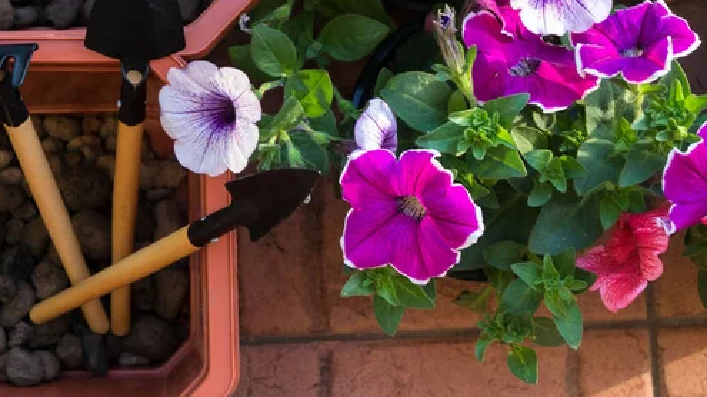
### Quick check: how far is the black metal blade at pixel (257, 203) from the purple petunia at pixel (406, 214)? (Unit: inches)
approximately 3.2 inches

### Please report the distance between the lens and the black metal blade at pixel (257, 203). (Unit: inches)
approximately 34.0 inches

### Estimate the distance that separates the garden trowel at pixel (132, 42) and the spot at (316, 83). (Unit: inches)
approximately 4.0 inches

### Checking: how far is the garden trowel at pixel (132, 42) from my camera right now? (Unit: inches)
approximately 34.4 inches

### Distance of the purple petunia at pixel (406, 214) from the lens? (Unit: inches)
approximately 32.8 inches

### Please report the distance between the lens and the yellow wooden handle at pixel (56, 216). (Unit: inches)
approximately 36.7 inches

### Estimate the camera's range to the spot at (226, 144). (Unit: inches)
approximately 33.6 inches

### Give the depth of the spot at (316, 83) relative to the camera. (Unit: inches)
approximately 35.2 inches

